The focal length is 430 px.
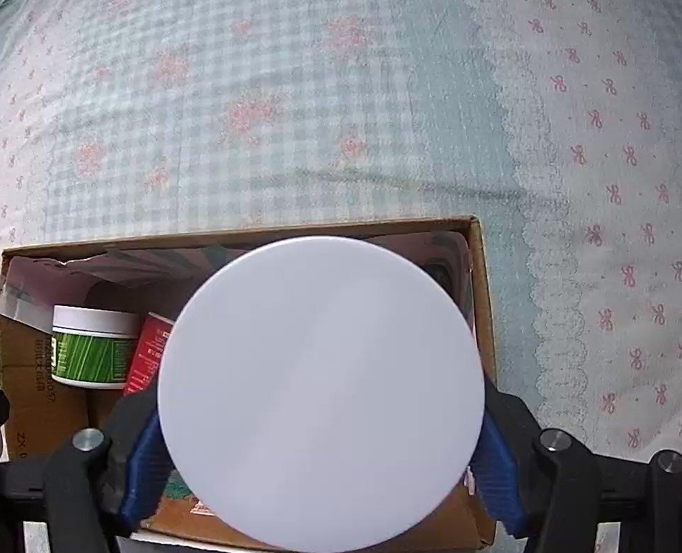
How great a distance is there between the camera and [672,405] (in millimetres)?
247

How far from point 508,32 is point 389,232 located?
233mm

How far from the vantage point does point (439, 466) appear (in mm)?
80

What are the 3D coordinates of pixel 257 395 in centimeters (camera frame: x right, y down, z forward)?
(-1.6, 2.3, 8.2)

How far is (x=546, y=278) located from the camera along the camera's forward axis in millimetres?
279

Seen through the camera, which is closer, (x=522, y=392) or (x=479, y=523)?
(x=479, y=523)

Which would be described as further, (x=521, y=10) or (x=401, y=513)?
(x=521, y=10)

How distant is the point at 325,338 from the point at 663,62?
1.312 ft

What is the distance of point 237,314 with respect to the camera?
0.085 metres

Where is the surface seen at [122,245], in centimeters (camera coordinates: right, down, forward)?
(-12.6, -1.6, 22.8)

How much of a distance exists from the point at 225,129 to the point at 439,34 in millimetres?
193

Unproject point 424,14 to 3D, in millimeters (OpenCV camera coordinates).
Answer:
(74, -220, 314)

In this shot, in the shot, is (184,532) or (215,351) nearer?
(215,351)

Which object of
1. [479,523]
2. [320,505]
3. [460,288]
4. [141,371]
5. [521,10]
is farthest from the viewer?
[521,10]

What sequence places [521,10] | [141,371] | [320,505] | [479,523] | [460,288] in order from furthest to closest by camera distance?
[521,10], [141,371], [460,288], [479,523], [320,505]

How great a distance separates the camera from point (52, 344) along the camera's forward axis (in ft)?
0.851

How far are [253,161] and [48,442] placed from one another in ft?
0.907

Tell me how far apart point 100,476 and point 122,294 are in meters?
0.284

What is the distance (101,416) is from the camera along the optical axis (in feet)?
1.029

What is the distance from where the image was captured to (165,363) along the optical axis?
0.083m

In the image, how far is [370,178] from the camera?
30.3 centimetres

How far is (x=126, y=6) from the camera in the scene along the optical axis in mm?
375

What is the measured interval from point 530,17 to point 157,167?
348 millimetres
